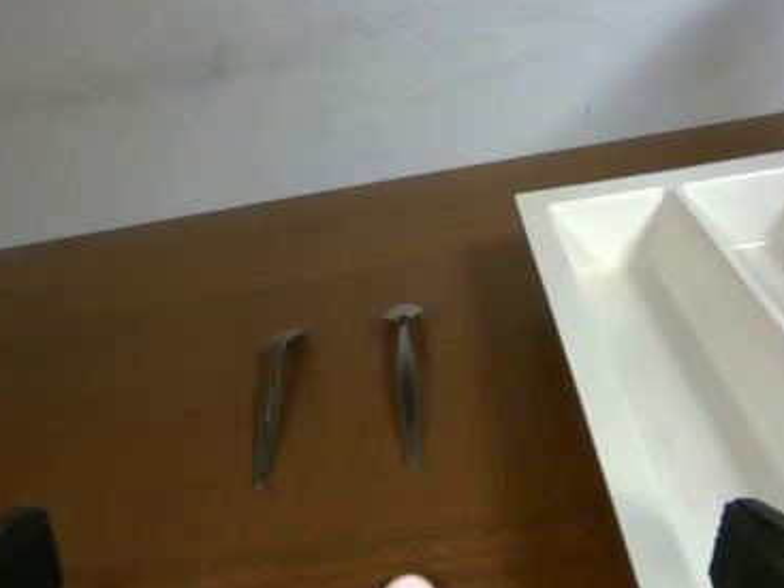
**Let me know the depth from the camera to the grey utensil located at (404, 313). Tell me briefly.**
Depth: 43.2 centimetres.

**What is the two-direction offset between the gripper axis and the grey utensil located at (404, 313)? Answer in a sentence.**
It's 0.8 centimetres to the right and 12.8 centimetres down in the gripper's frame.

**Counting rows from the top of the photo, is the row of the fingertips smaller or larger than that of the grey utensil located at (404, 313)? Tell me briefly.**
The row number is larger for the fingertips.

